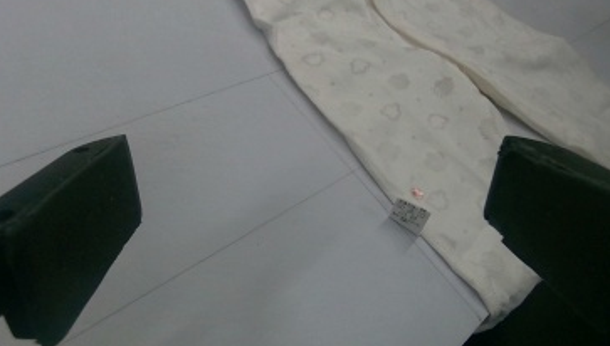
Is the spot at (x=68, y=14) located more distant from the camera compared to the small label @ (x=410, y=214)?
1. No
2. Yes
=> 2. Yes
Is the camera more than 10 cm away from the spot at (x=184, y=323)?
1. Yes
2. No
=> 1. Yes
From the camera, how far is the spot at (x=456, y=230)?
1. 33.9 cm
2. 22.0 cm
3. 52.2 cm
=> 2. 22.0 cm
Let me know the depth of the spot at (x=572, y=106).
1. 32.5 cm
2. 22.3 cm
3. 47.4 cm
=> 1. 32.5 cm
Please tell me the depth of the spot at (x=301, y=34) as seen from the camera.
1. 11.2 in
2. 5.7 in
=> 1. 11.2 in
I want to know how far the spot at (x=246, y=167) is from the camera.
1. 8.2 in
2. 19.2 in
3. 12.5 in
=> 1. 8.2 in
